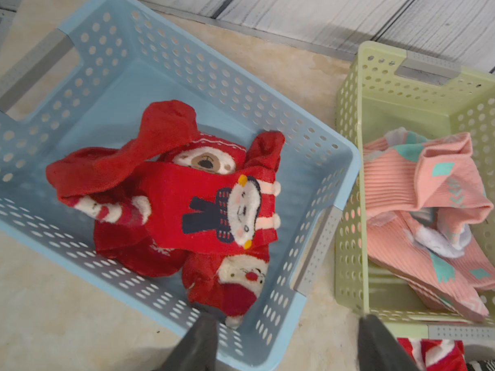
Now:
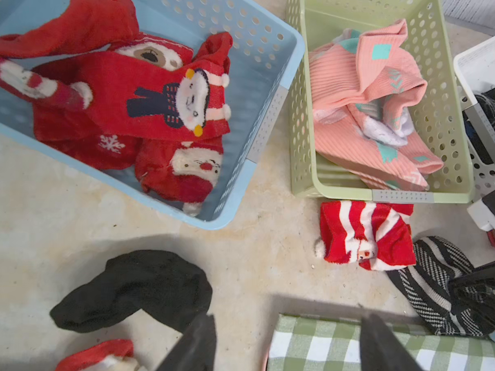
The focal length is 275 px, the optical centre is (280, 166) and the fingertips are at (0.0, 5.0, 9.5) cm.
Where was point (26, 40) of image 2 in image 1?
[100, 173]
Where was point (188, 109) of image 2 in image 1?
[239, 220]
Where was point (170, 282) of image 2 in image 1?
out of view
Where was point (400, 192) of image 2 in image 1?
[459, 328]
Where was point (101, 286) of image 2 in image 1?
out of view
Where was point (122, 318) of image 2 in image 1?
out of view
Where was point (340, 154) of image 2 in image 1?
[390, 262]
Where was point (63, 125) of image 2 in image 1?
[121, 232]
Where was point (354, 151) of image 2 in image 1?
[405, 262]
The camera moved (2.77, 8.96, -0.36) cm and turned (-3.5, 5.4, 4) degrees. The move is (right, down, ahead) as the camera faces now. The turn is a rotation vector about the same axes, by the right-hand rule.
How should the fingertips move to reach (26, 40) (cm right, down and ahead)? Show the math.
Match in image 1: (100, 173)
Lens distortion: small
With the camera's turn undone = (100, 173) rotated by (3.5, -5.4, -4) degrees = (61, 170)
Disparity in y = 170 − 40 = 130 px
Pixels from centre = 170 − 166 = 4 px
Depth = (focal length × move down − pixels from centre × move ahead) / disparity = (275 × 8.96 − 4 × (-0.36)) / 130 = (2464 − (-1.44)) / 130 = 2465.44 / 130 = 19.0 cm
Right of the camera ≈ -17.6 cm
Down from the camera ≈ -8.2 cm
Offset = (right, down, depth) − fingertips = (-17.6, -8.2, 19.0) − (0.0, 5.0, 9.5) = (-17.6, -13.2, 9.5) cm
Between the fingers? no
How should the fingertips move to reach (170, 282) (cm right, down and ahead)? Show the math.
Match in image 1: out of view, so can't triangulate
Estimated depth ≈ 24.6 cm
Right of the camera ≈ -9.8 cm
Down from the camera ≈ 9.7 cm
Offset = (right, down, depth) − fingertips = (-9.8, 9.7, 24.6) − (0.0, 5.0, 9.5) = (-9.8, 4.7, 15.1) cm
Between the fingers? no
